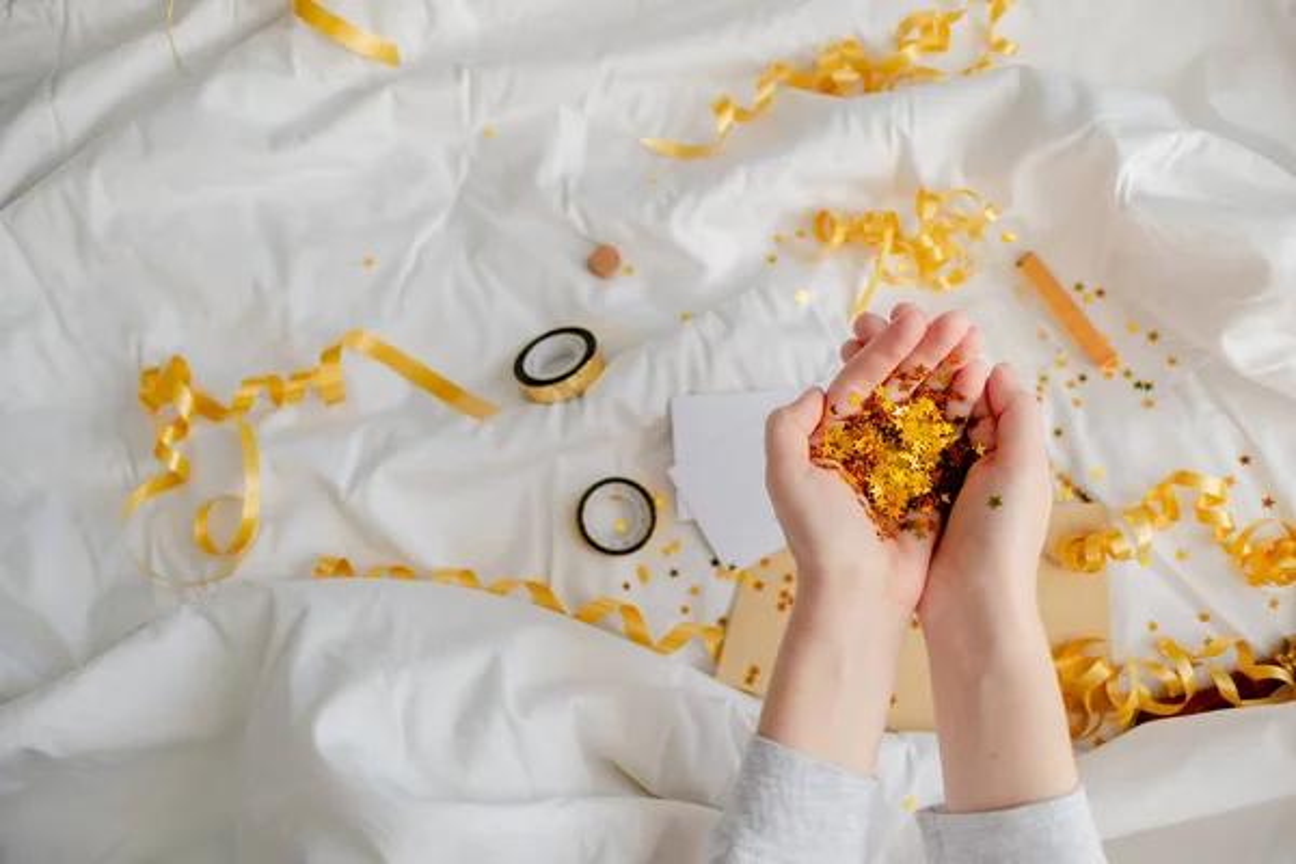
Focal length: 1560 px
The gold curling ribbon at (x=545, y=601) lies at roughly 92 centimetres from the camera.
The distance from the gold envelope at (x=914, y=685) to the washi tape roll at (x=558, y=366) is 29 centimetres.
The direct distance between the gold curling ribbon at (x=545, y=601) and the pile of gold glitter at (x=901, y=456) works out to 24 centimetres.
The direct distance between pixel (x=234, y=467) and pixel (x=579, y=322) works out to 23 centimetres.
